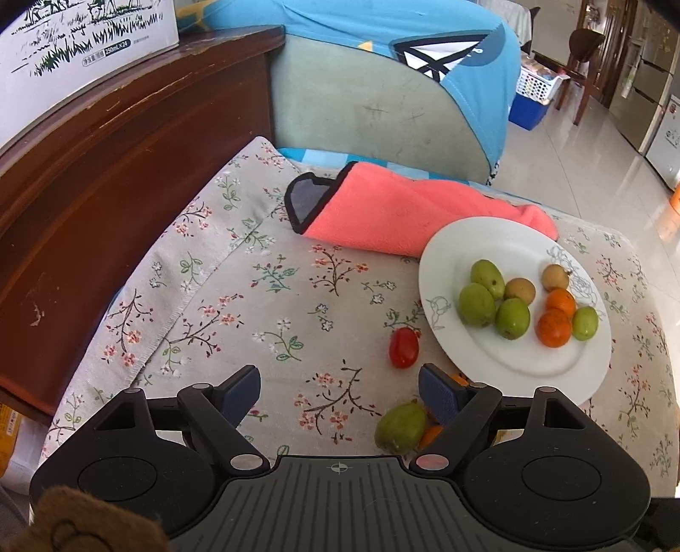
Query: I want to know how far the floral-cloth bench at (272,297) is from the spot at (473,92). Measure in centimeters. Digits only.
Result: 32
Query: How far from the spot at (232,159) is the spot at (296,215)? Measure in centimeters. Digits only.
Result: 10
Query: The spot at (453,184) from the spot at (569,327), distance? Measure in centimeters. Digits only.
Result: 19
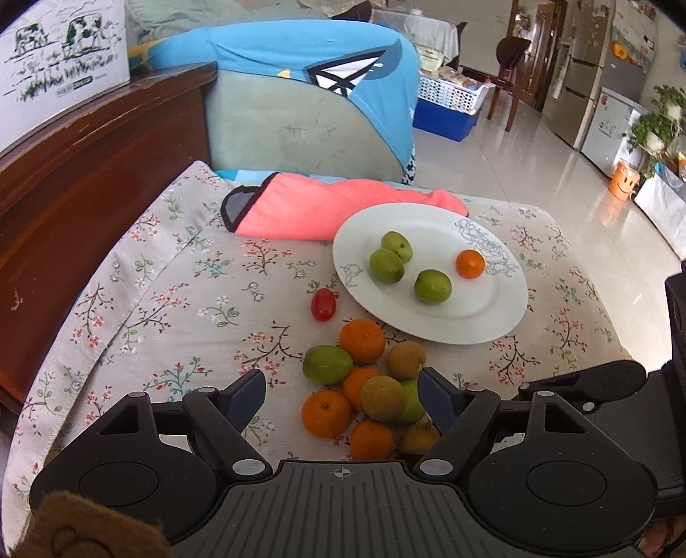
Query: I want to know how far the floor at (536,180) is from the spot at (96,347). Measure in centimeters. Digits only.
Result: 182
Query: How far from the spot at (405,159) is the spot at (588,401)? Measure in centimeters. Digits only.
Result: 42
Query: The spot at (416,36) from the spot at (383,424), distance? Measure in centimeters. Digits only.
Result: 245
